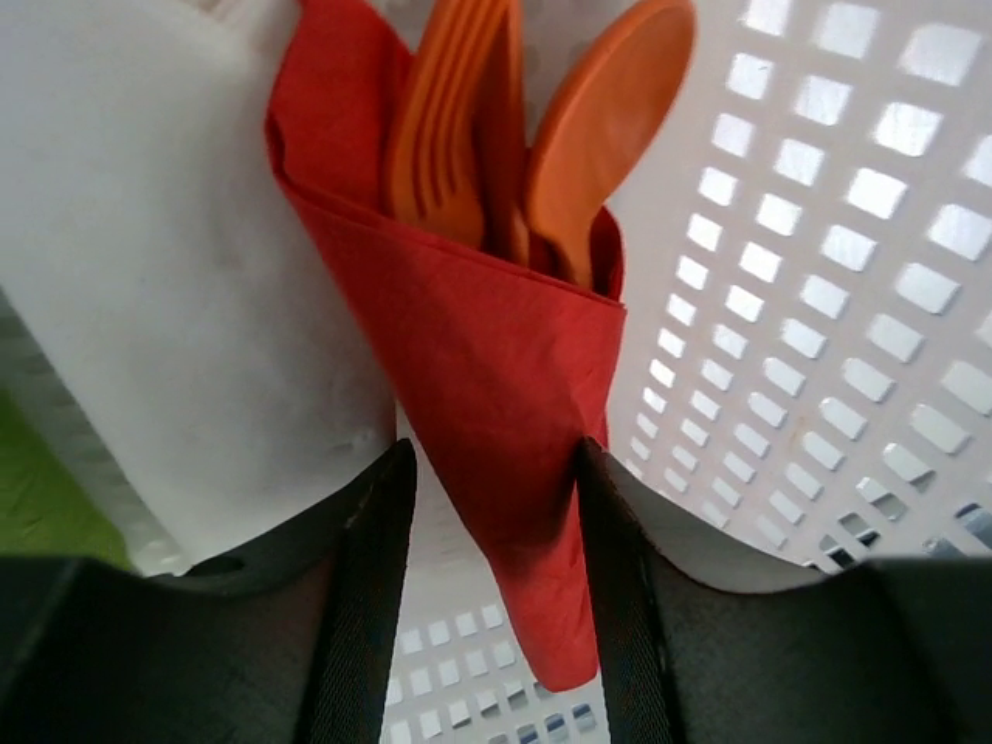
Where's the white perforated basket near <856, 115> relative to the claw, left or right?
I'm going with right.
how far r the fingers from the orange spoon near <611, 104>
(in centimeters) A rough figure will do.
About 8 cm straight-line.
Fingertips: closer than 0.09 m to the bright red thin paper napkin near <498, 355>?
yes
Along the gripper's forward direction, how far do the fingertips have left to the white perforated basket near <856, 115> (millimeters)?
9 mm forward.
